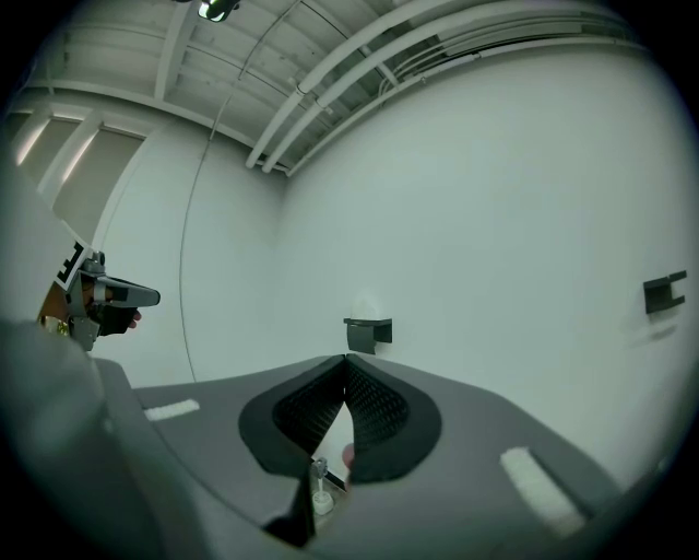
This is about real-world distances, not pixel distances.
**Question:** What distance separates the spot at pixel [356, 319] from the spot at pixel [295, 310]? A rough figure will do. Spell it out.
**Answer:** two feet

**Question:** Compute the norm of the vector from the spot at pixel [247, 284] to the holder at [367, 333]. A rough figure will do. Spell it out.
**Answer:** four feet

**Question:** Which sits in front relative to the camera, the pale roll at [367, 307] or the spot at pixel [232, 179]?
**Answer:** the pale roll at [367, 307]

